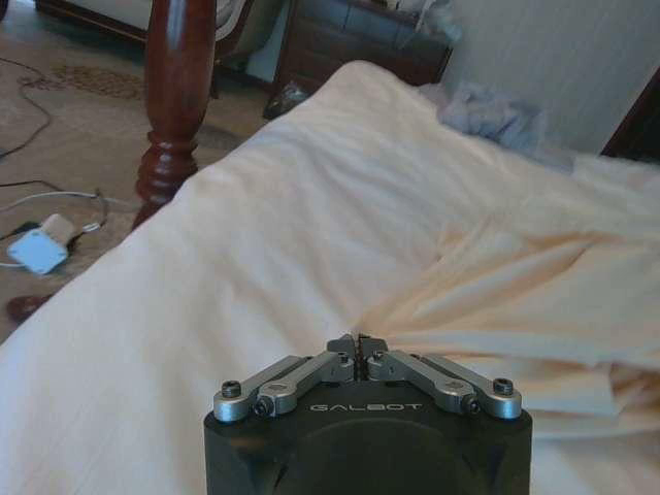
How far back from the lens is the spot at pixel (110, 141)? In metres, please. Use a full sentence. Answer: Looking through the camera, the spot at pixel (110, 141) is about 1.795 m away.
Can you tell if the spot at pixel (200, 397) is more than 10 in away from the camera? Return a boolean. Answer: false
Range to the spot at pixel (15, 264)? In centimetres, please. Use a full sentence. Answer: Seen from the camera, the spot at pixel (15, 264) lies at a depth of 106.8 cm.
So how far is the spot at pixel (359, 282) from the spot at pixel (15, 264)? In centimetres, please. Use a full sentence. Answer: The distance of the spot at pixel (359, 282) from the spot at pixel (15, 264) is about 114.1 cm.
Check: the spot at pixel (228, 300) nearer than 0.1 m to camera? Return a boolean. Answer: false
